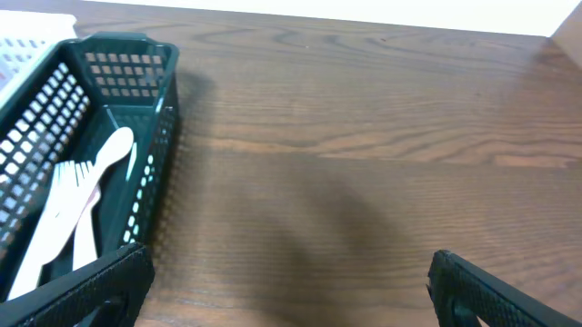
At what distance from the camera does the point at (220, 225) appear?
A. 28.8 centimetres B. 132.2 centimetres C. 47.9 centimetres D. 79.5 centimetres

A.

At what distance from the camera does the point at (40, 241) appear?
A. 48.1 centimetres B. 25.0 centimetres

B.

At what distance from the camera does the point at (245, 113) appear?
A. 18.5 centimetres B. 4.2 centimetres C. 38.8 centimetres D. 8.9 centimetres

C.

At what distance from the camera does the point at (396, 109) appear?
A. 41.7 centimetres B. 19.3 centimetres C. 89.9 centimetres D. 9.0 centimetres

A.

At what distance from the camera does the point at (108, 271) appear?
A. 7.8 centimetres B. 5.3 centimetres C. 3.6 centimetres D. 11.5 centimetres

A.

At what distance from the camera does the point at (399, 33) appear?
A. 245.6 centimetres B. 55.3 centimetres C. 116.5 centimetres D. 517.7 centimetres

B.

